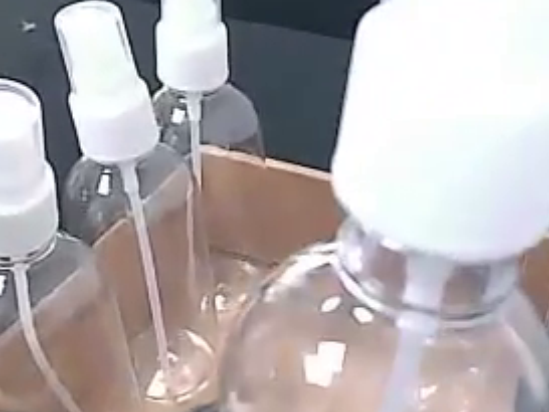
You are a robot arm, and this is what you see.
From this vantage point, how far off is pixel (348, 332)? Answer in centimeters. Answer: 10.8 cm
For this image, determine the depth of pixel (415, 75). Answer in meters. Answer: 0.089 m
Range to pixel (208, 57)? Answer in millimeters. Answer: 294 mm
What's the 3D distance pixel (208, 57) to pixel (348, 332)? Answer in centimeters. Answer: 19.8 cm
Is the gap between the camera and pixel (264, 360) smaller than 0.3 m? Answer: yes
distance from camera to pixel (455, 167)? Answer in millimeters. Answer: 90 mm
